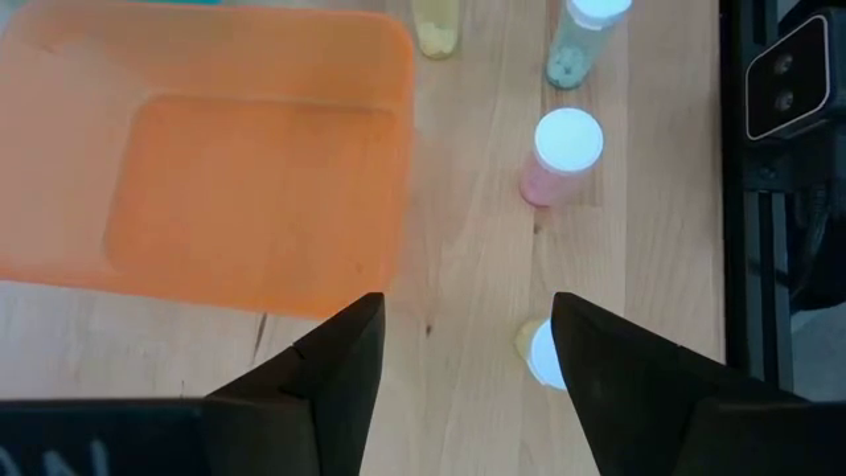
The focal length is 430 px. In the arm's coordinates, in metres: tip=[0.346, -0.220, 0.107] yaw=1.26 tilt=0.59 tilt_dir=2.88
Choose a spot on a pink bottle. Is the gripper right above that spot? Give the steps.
Pink bottle: at (569, 132)
Spot straight below the gripper: (454, 333)
Error right in the image: about 0.044 m
Error up in the image: about 0.075 m
Image right, in the arm's axes = (cos(yaw), sin(yaw)) = (cos(1.26), sin(1.26)) = (0.306, 0.952)
Image up, in the arm's axes = (-sin(yaw), cos(yaw)) = (-0.952, 0.306)
Move = error right * image right + error up * image up = 0.044 * (0.306, 0.952) + 0.075 * (-0.952, 0.306) = (-0.058, 0.065) m
Target = tip + move = (0.346, -0.220) + (-0.058, 0.065) = (0.288, -0.155) m
Distance to move = sqrt((-0.058)^2 + 0.065^2) = 0.087 m
Lined up (within 0.02 m)? 0.087 >= 0.02, so no
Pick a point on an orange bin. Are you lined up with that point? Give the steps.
Orange bin: at (206, 120)
Spot straight below the gripper: (454, 333)
Error right in the image: about -0.143 m
Error up in the image: about 0.122 m
Image right, in the arm's axes = (cos(yaw), sin(yaw)) = (cos(1.26), sin(1.26)) = (0.306, 0.952)
Image up, in the arm's axes = (-sin(yaw), cos(yaw)) = (-0.952, 0.306)
Move = error right * image right + error up * image up = -0.143 * (0.306, 0.952) + 0.122 * (-0.952, 0.306) = (-0.160, -0.099) m
Target = tip + move = (0.346, -0.220) + (-0.160, -0.099) = (0.186, -0.319) m
Distance to move = sqrt((-0.160)^2 + (-0.099)^2) = 0.188 m
Lined up (within 0.02 m)? 0.188 >= 0.02, so no
